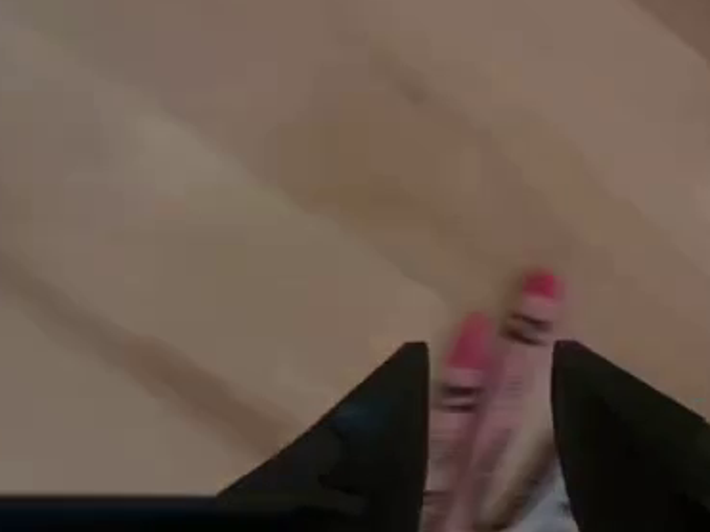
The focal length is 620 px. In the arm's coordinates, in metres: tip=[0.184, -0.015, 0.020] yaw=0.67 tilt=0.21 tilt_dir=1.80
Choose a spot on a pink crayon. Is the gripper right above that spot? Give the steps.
Pink crayon: pixel (527, 335)
Where the gripper would land: (469, 313)
Offset right in the image ≈ 0.013 m
Offset up in the image ≈ -0.006 m
Image right, in the arm's axes = (cos(yaw), sin(yaw)) = (cos(0.67), sin(0.67)) = (0.784, 0.621)
Image up, in the arm's axes = (-sin(yaw), cos(yaw)) = (-0.621, 0.784)
Move = offset right × image right + offset up × image up = 0.013 × (0.784, 0.621) + (-0.006) × (-0.621, 0.784) = (0.014, 0.003) m
Goal = tip + move = (0.184, -0.015) + (0.014, 0.003) = (0.198, -0.012) m
Length of the move = √(0.014² + 0.003²) = 0.014 m
Lined up (within 0.02 m)? 0.014 < 0.02, so yes
